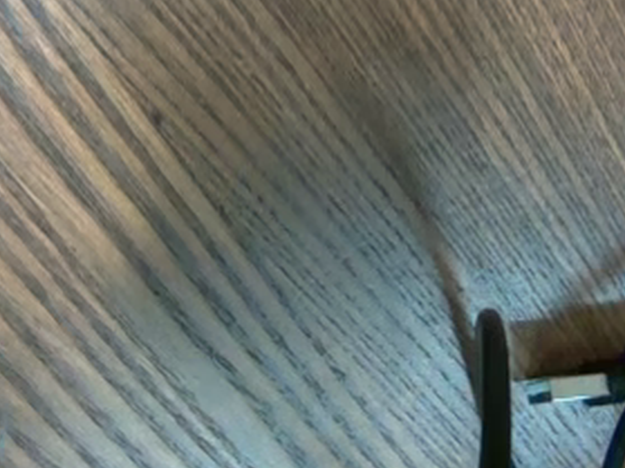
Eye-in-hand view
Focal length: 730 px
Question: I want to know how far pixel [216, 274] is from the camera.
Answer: 0.129 m.

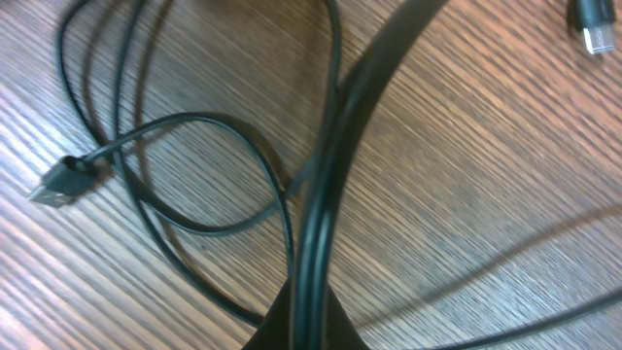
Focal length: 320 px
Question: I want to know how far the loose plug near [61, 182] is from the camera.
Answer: 0.135 m.

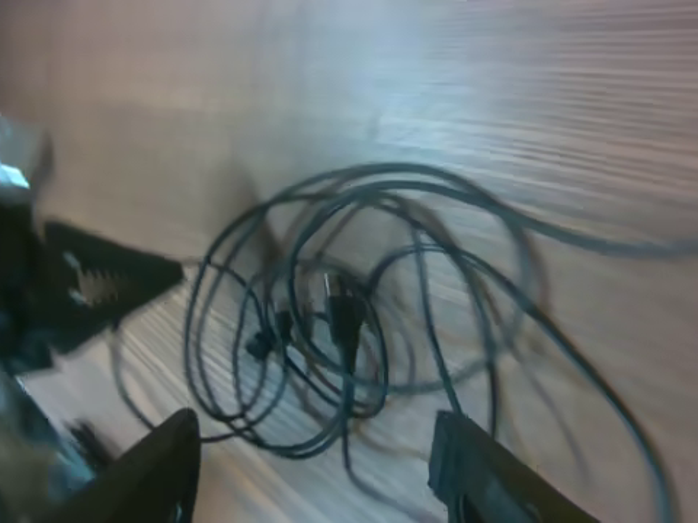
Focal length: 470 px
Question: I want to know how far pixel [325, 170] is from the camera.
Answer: 0.265 m.

